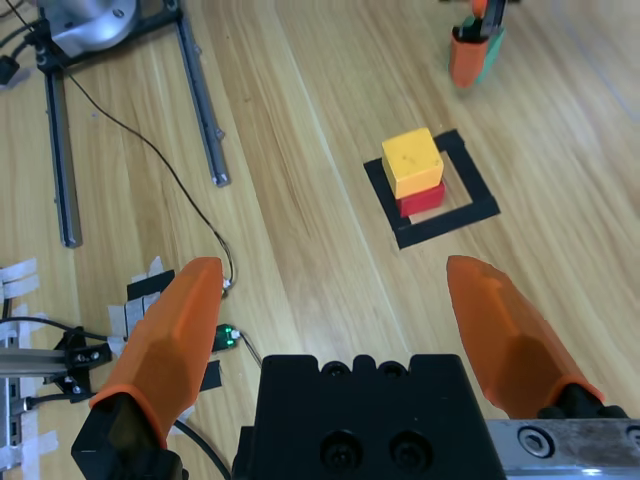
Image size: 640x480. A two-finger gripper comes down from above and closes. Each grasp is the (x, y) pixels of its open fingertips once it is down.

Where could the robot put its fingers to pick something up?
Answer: [[377, 185], [445, 161]]

